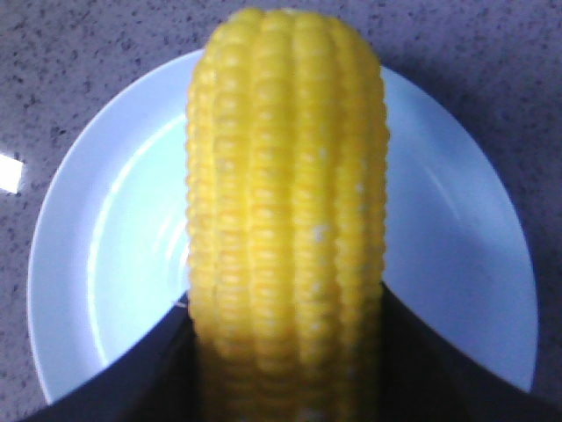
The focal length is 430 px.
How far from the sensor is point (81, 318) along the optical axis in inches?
7.23

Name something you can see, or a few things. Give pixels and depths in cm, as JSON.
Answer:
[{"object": "plate", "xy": [97, 264], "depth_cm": 18.6}, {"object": "corn", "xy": [286, 220], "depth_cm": 8.2}]

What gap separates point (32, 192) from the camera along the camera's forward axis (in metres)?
0.199

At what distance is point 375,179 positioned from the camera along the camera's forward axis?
0.294ft

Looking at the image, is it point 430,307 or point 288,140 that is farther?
point 430,307

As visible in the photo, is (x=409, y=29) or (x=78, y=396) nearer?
(x=78, y=396)

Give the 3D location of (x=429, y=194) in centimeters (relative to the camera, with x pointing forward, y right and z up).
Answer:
(15.7, 5.5, 0.2)

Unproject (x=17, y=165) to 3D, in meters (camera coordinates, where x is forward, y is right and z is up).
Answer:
(0.200, -0.120, 0.016)

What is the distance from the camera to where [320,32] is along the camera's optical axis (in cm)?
8.6

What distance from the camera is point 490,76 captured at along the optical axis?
161mm

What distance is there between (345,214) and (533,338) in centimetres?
9.7

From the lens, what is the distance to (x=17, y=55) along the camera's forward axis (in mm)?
201

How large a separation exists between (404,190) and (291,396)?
0.326 ft

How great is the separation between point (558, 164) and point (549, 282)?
42 mm

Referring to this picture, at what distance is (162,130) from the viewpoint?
0.179 meters

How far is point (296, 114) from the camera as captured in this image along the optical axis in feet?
0.269

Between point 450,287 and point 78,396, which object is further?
point 450,287

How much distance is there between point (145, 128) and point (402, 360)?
14.0 cm
